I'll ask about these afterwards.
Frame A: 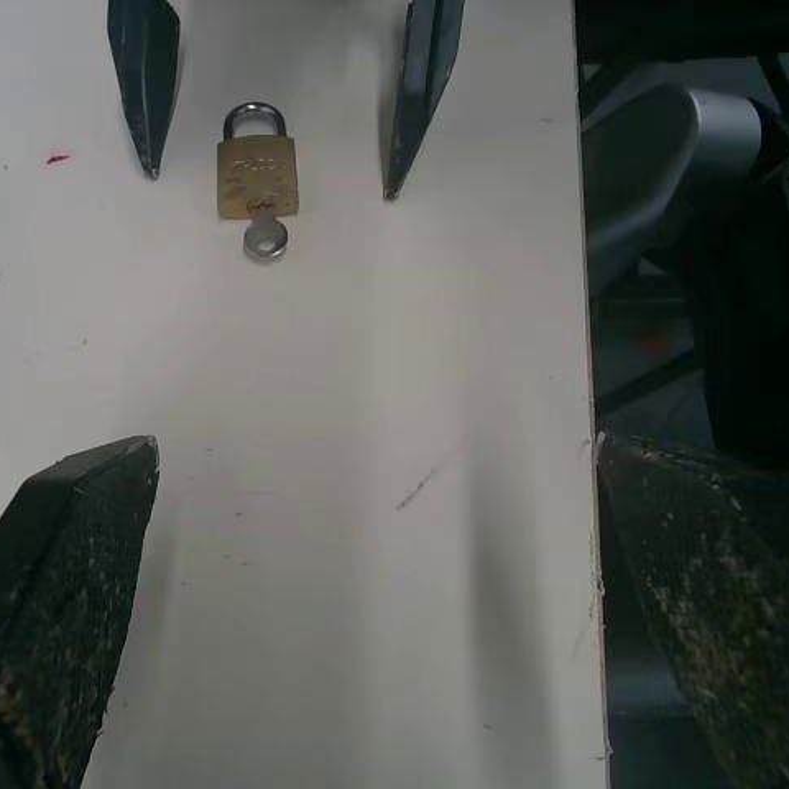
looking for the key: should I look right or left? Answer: left
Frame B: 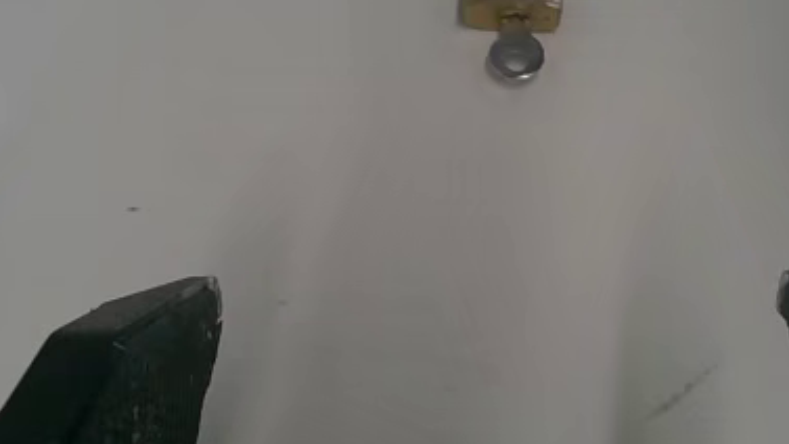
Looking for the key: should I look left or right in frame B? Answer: right
